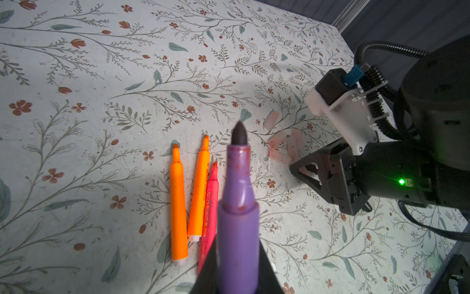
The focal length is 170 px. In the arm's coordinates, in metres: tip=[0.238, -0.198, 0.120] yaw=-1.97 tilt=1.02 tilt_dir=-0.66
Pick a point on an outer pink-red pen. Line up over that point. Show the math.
Outer pink-red pen: at (209, 226)
Spot straight below the gripper: (200, 241)
Offset right in the picture: about 0.008 m
Offset up in the picture: about 0.014 m
Picture right, in the arm's axes = (cos(yaw), sin(yaw)) = (cos(-1.97), sin(-1.97)) = (-0.389, -0.921)
Picture up, in the arm's axes = (-sin(yaw), cos(yaw)) = (0.921, -0.389)
Move = offset right * picture right + offset up * picture up = 0.008 * (-0.389, -0.921) + 0.014 * (0.921, -0.389) = (0.010, -0.013) m
New position = tip + move = (0.238, -0.198) + (0.010, -0.013) = (0.248, -0.211) m
Distance to move = sqrt(0.010^2 + (-0.013)^2) = 0.016 m
Lined up before the move (within 0.02 m)? 0.016 < 0.02, so yes
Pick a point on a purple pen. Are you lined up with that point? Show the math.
Purple pen: at (243, 263)
Spot straight below the gripper: (200, 241)
Offset right in the picture: about -0.015 m (as if seen from straight overhead; perspective puts the point's pixel right of the landing spot)
Offset up in the picture: about -0.006 m
Picture right, in the arm's axes = (cos(yaw), sin(yaw)) = (cos(-1.97), sin(-1.97)) = (-0.389, -0.921)
Picture up, in the arm's axes = (-sin(yaw), cos(yaw)) = (0.921, -0.389)
Move = offset right * picture right + offset up * picture up = -0.015 * (-0.389, -0.921) + (-0.006) * (0.921, -0.389) = (0.000, 0.016) m
New position = tip + move = (0.238, -0.198) + (0.000, 0.016) = (0.238, -0.182) m
Distance to move = sqrt(0.000^2 + 0.016^2) = 0.016 m
Lined up (within 0.02 m)? 0.016 < 0.02, so yes
